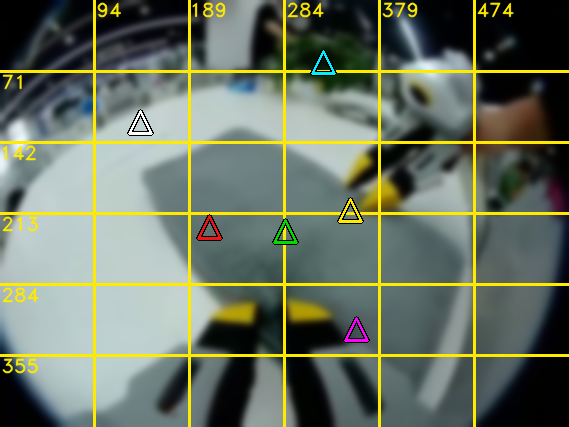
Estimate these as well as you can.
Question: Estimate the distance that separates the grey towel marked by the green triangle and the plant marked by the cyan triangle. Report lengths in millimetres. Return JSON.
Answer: {"result_mm": 598}

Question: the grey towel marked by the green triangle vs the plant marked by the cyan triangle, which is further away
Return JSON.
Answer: {"result": "plant"}

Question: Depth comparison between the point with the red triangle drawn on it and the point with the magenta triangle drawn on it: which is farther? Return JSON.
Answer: {"result": "point with the red triangle drawn on it"}

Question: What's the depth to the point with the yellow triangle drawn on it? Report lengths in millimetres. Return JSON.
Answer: {"result_mm": 184}

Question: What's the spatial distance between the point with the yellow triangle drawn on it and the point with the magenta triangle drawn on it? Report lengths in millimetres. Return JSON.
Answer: {"result_mm": 118}

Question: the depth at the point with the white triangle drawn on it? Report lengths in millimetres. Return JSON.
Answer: {"result_mm": 443}

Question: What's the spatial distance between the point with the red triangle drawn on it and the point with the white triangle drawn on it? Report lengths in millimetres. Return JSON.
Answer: {"result_mm": 595}

